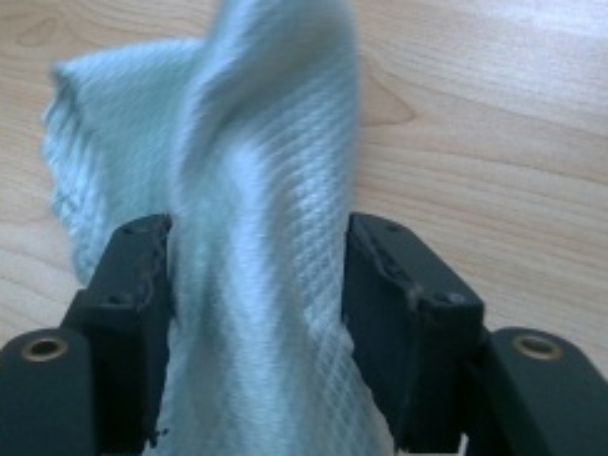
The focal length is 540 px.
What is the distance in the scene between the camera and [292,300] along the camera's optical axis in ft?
0.317

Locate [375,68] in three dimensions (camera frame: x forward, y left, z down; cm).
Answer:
(15.8, -1.9, -4.5)

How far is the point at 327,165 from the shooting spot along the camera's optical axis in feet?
0.361

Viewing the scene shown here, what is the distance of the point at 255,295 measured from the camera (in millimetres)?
94

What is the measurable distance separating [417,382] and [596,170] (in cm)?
9.3

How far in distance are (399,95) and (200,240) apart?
0.080 meters

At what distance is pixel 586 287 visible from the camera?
0.129m

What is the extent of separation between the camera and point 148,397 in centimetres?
7.3

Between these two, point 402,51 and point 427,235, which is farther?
point 402,51

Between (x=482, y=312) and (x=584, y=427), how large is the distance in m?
0.018

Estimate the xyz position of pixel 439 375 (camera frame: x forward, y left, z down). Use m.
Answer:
(0.076, -0.018, 0.019)

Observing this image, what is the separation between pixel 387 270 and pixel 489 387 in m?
0.021

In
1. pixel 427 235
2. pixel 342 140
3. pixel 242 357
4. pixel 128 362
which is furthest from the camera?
pixel 427 235

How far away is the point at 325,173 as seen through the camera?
10.9cm

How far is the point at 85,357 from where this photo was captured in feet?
0.204

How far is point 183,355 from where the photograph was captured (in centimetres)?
9.6

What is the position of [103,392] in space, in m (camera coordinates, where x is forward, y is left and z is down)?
(0.070, 0.027, 0.022)

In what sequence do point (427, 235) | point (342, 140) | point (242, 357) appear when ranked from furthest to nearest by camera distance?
point (427, 235)
point (342, 140)
point (242, 357)

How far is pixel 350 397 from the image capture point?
3.72 inches

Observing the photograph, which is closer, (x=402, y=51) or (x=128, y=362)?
(x=128, y=362)

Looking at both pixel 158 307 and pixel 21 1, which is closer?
pixel 158 307
